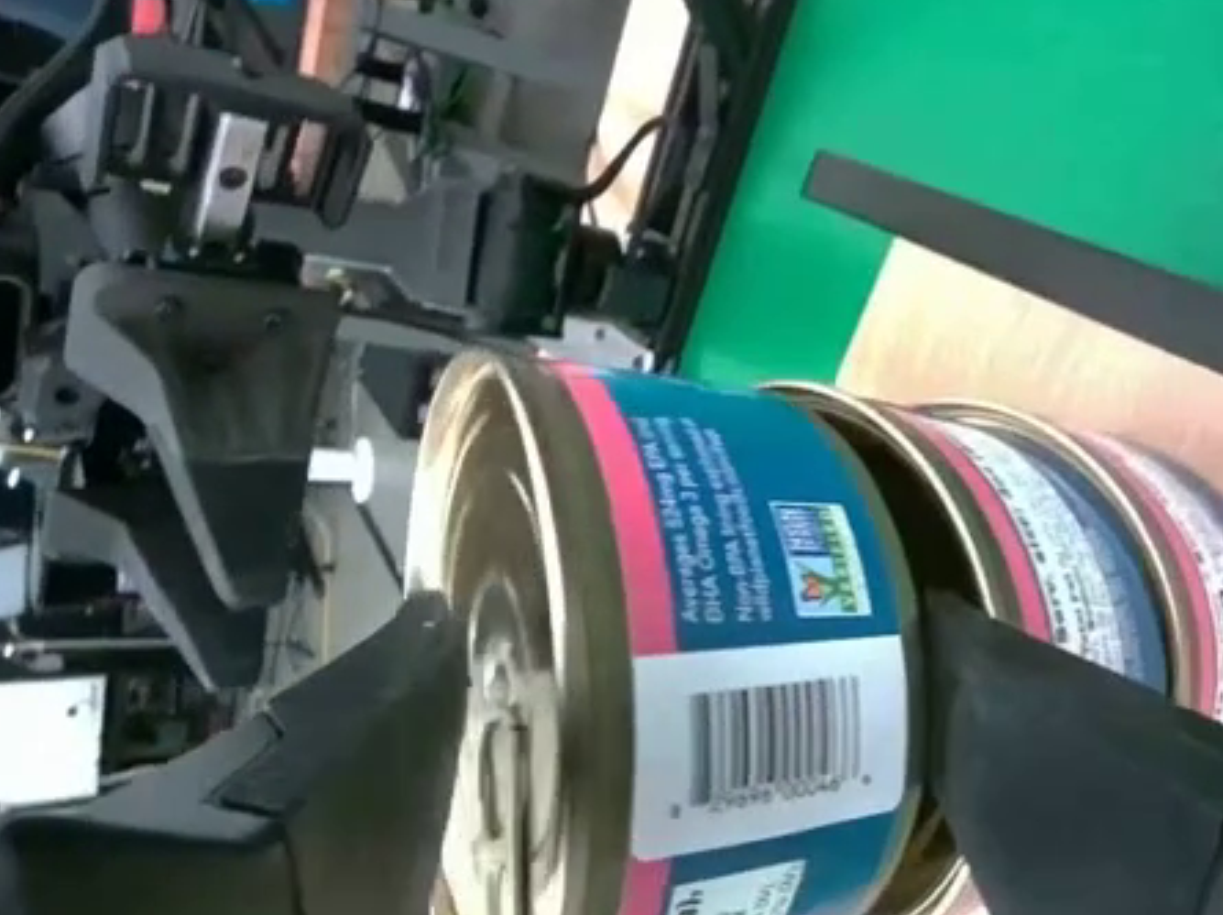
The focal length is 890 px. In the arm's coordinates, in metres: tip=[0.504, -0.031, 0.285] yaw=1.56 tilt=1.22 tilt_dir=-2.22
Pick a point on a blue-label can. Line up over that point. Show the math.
Blue-label can: at (1117, 572)
Where the gripper would land: (684, 642)
Offset right in the picture ~ 0.017 m
Offset up in the picture ~ 0.010 m
Picture right, in the arm's axes = (cos(yaw), sin(yaw)) = (cos(1.56), sin(1.56)) = (0.011, 1.000)
Picture up, in the arm's axes = (-sin(yaw), cos(yaw)) = (-1.000, 0.011)
Move = offset right * picture right + offset up * picture up = 0.017 * (0.011, 1.000) + 0.010 * (-1.000, 0.011) = (-0.010, 0.017) m
Target = tip + move = (0.504, -0.031) + (-0.010, 0.017) = (0.494, -0.014) m
Length of the move = sqrt((-0.010)**2 + 0.017**2) = 0.01972 m
Lined up already (within 0.02 m)? 0.01972 < 0.02, so yes
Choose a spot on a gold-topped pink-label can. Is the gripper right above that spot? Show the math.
Gold-topped pink-label can: at (677, 644)
Where the gripper would land: (684, 642)
Offset right in the picture ~ 0.017 m
Offset up in the picture ~ -0.002 m
Picture right, in the arm's axes = (cos(yaw), sin(yaw)) = (cos(1.56), sin(1.56)) = (0.011, 1.000)
Picture up, in the arm's axes = (-sin(yaw), cos(yaw)) = (-1.000, 0.011)
Move = offset right * picture right + offset up * picture up = 0.017 * (0.011, 1.000) + (-0.002) * (-1.000, 0.011) = (0.002, 0.017) m
Target = tip + move = (0.504, -0.031) + (0.002, 0.017) = (0.506, -0.014) m
Length of the move = sqrt(0.002**2 + 0.017**2) = 0.017 m
Lined up (within 0.02 m)? 0.017 < 0.02, so yes
